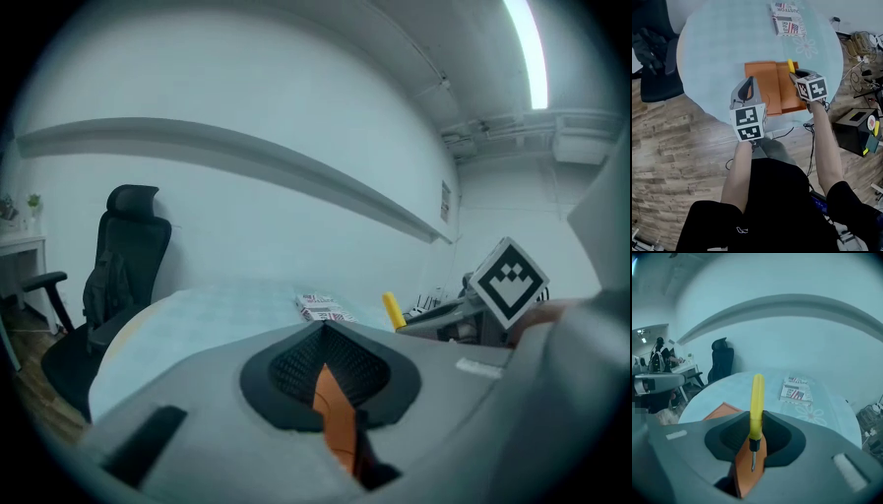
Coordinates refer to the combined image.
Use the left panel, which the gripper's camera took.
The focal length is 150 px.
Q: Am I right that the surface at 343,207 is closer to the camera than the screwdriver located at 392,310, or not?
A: No.
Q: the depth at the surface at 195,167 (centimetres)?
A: 59.7 centimetres.
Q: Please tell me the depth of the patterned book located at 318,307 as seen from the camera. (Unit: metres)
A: 0.575 metres.
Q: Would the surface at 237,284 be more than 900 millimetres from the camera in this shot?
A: No.
